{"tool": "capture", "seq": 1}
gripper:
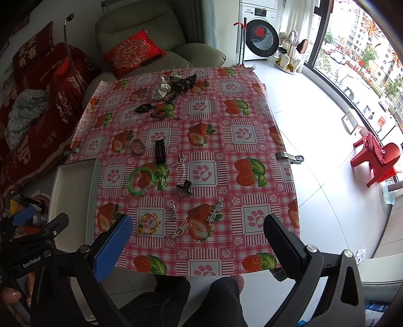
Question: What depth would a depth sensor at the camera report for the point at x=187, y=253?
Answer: around 313 mm

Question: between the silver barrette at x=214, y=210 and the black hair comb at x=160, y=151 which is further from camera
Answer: the black hair comb

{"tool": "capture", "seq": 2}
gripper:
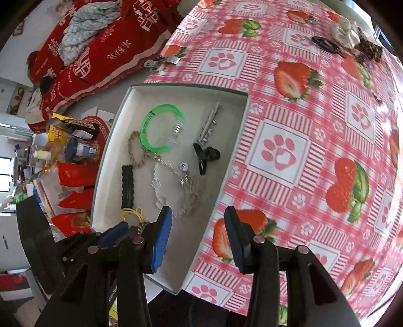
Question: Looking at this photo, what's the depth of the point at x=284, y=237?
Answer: around 165 mm

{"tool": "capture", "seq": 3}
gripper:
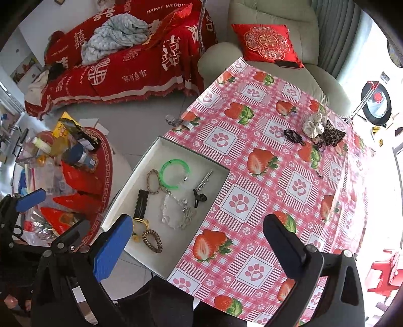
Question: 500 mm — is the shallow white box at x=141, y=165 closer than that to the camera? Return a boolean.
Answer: true

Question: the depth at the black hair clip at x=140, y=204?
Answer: around 357 mm

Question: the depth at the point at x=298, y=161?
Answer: around 371 mm

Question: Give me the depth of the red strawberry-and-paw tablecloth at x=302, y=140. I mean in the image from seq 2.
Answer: around 165 mm

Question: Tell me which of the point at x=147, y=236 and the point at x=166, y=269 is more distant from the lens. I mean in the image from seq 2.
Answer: the point at x=166, y=269

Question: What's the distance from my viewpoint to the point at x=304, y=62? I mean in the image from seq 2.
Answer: around 160 mm

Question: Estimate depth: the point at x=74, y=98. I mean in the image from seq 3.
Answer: around 1124 mm

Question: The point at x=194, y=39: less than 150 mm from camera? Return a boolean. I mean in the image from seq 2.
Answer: false

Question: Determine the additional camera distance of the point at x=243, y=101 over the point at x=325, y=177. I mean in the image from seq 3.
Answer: around 115 mm

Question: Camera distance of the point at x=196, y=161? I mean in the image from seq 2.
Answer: around 207 mm

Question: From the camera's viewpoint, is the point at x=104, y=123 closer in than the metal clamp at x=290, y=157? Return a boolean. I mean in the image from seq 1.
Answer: false

